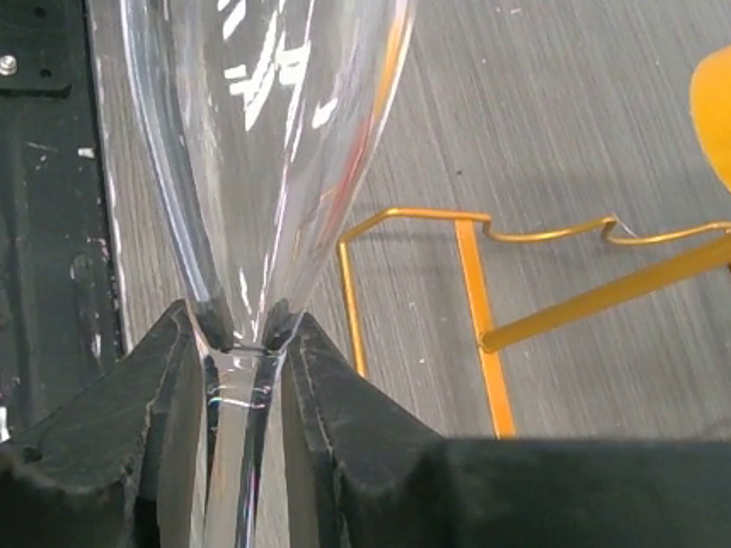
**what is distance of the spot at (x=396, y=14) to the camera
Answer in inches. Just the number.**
4.8

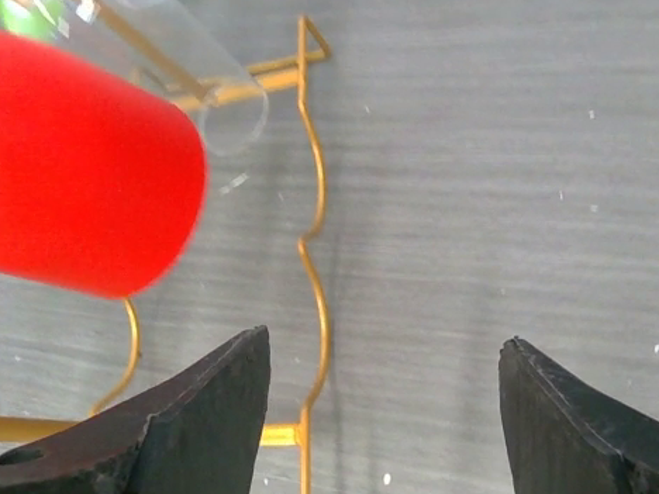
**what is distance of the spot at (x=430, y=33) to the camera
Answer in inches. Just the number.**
17.6

